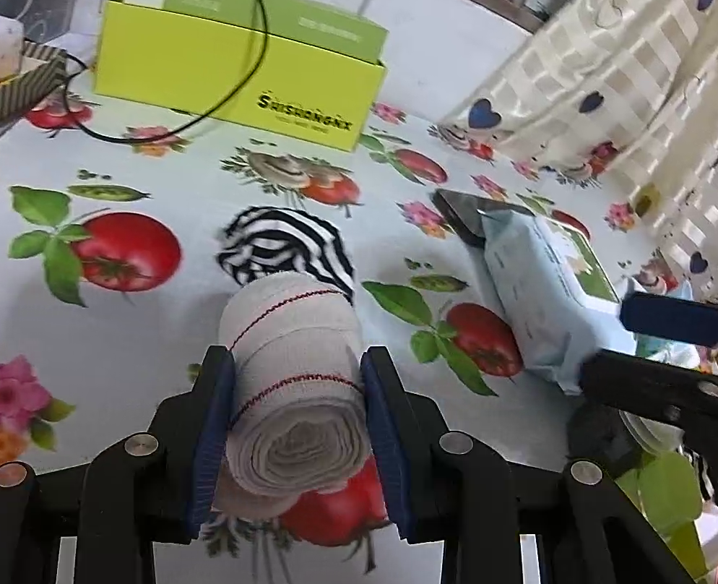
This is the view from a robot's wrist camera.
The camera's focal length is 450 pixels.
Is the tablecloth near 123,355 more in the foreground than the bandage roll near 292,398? no
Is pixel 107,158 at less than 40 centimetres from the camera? yes
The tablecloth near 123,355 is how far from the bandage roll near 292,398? about 12.4 centimetres
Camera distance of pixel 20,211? about 20.8 centimetres
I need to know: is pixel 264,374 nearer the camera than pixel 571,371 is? yes
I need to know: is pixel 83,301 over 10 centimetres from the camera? yes
